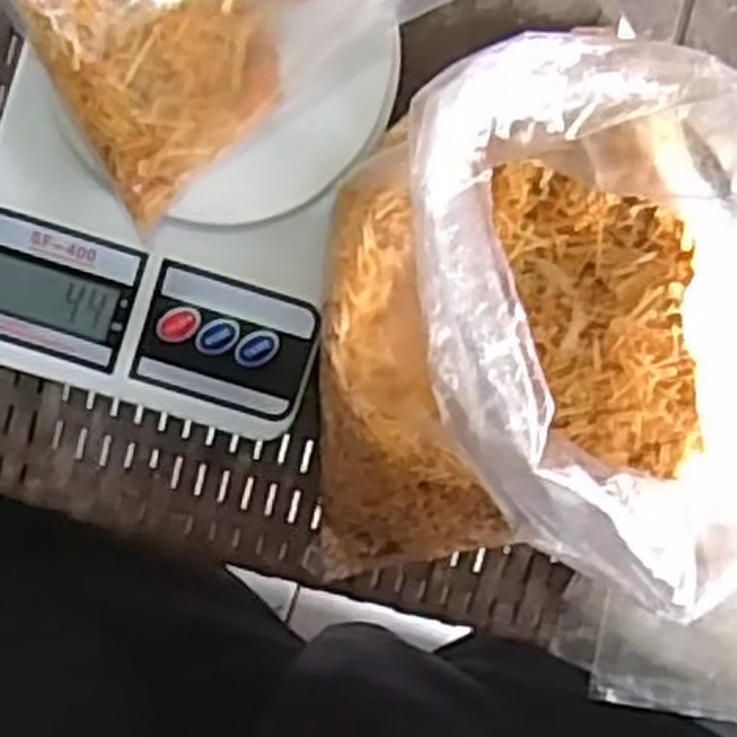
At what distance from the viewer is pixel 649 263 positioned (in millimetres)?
388

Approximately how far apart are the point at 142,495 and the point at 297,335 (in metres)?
0.085

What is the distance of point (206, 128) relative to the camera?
1.095 feet

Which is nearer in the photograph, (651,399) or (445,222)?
(445,222)

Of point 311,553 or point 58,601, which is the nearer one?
point 311,553

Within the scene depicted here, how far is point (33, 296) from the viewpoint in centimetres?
37.4

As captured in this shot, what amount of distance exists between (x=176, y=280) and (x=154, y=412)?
0.177 ft

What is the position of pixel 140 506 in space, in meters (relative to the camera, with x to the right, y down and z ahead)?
(-0.085, 0.051, 0.402)

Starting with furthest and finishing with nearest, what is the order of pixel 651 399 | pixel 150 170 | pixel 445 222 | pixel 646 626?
1. pixel 646 626
2. pixel 651 399
3. pixel 150 170
4. pixel 445 222

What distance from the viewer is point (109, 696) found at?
43.7 cm

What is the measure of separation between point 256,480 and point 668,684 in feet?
0.562

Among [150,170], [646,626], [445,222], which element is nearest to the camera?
[445,222]

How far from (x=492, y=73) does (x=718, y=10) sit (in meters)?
0.163

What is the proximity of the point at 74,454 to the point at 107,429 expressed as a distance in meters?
0.015

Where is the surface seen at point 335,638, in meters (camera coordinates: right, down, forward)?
(-0.015, 0.119, 0.490)

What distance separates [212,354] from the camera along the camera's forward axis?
1.252ft

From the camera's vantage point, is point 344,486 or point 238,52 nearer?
point 238,52

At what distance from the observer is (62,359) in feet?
1.257

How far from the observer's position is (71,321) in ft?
1.238

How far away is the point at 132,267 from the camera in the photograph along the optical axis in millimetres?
373

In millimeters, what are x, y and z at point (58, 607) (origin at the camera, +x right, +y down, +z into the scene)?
(-130, 100, 455)

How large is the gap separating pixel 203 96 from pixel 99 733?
250 mm

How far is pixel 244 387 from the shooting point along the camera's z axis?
1.275 feet
